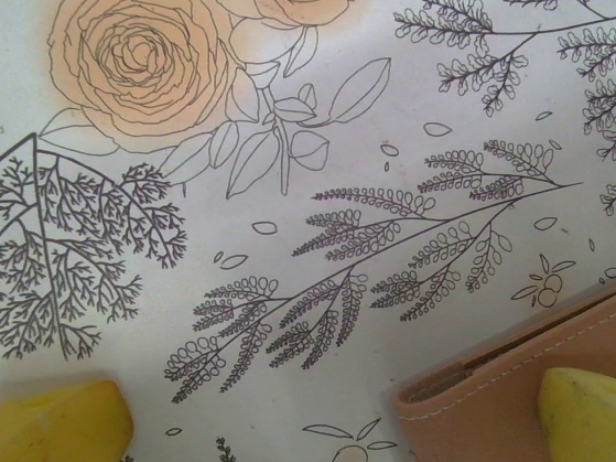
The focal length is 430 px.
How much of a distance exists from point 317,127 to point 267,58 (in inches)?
0.76

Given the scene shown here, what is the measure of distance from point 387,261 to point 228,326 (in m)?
0.04

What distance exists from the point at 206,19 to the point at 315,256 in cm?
5.9

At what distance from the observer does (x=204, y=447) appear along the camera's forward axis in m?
0.10

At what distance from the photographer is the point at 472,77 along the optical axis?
105 mm

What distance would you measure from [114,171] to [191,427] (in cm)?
5.9

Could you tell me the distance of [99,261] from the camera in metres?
0.09

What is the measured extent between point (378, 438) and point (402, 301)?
3.3 centimetres

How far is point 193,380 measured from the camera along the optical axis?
95mm

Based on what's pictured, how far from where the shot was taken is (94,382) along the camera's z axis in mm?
89

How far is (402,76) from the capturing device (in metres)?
0.10

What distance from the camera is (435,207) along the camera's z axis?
0.10 m

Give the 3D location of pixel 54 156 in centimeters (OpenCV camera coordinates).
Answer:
(-5.4, -1.6, 9.2)

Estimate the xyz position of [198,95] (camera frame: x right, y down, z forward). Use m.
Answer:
(-0.024, -0.030, 0.096)

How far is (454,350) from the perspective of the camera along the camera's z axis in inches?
4.06

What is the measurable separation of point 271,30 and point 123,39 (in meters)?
0.03

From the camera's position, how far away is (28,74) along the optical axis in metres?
0.09

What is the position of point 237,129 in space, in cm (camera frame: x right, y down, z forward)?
(-1.6, -2.3, 9.7)
